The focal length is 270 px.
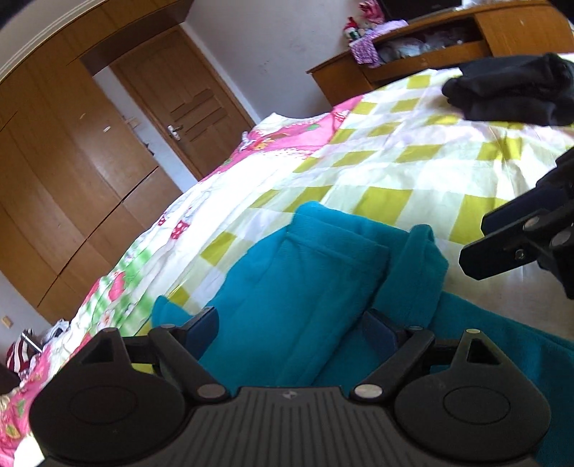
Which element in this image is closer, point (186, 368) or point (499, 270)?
point (186, 368)

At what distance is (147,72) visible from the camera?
2.006 metres

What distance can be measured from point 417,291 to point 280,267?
0.130m

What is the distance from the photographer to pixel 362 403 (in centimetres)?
5.7

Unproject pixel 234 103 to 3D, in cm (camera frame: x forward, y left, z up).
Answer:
(260.0, 59.6, 161.9)

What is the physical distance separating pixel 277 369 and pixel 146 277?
41.1cm

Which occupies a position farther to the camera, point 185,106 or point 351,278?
point 185,106

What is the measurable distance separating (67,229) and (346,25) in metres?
2.423

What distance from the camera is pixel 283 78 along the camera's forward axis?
6.644ft

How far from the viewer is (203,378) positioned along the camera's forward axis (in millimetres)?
65

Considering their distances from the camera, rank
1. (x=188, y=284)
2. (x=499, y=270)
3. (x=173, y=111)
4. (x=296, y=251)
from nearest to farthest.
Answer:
(x=499, y=270), (x=296, y=251), (x=188, y=284), (x=173, y=111)

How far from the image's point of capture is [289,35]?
1.581 metres

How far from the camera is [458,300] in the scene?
13.8 cm

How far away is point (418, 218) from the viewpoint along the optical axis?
0.709 feet

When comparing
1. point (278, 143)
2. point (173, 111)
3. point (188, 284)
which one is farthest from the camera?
point (173, 111)

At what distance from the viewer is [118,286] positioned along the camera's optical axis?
591 millimetres

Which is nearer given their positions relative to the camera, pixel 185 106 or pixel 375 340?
pixel 375 340

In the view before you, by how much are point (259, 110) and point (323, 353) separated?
9.825ft

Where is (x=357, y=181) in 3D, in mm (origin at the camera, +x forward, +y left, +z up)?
(308, -83, 83)

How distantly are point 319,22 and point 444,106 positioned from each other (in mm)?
1639

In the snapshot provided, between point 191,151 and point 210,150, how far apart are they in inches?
8.14

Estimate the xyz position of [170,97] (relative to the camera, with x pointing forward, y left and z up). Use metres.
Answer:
(2.214, 1.206, 1.562)

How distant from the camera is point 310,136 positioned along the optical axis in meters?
0.541
